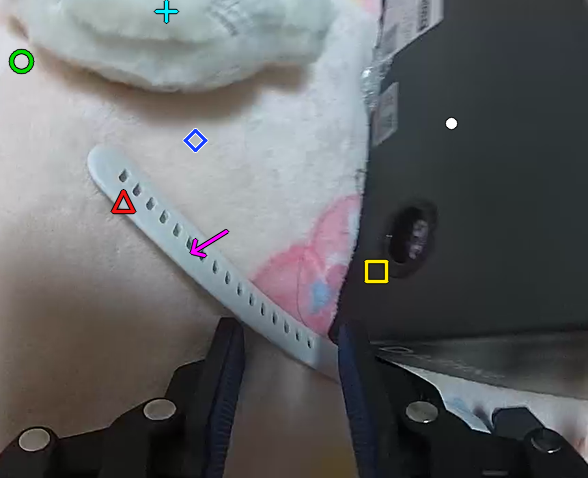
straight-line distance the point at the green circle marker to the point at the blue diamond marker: 2.4 inches
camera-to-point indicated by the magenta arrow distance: 4.5 inches
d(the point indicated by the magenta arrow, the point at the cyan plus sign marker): 2.6 inches
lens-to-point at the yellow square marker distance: 5.6 inches
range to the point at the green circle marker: 3.8 inches
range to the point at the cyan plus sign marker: 3.6 inches
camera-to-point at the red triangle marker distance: 4.2 inches
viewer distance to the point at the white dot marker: 5.3 inches
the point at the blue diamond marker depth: 4.8 inches
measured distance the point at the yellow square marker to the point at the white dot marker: 2.3 inches
